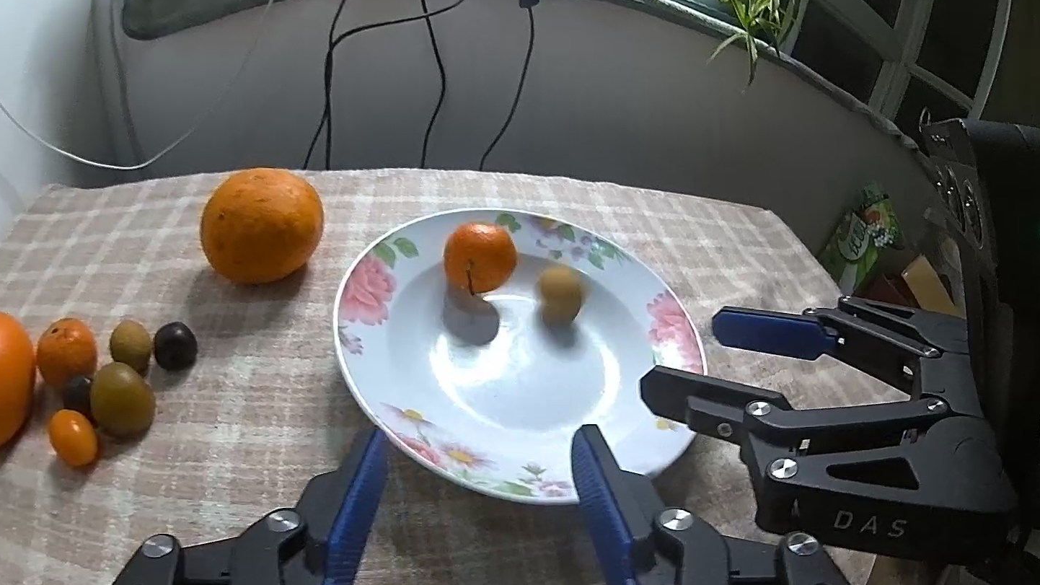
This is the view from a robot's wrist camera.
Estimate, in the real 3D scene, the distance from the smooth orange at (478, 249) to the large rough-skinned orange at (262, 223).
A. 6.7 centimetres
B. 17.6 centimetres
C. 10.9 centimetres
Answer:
C
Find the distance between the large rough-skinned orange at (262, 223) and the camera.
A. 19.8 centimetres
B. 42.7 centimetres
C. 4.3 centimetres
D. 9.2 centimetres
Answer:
A
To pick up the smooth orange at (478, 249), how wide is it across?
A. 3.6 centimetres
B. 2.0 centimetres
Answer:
A
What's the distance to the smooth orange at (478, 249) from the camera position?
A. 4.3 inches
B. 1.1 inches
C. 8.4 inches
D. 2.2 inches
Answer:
C
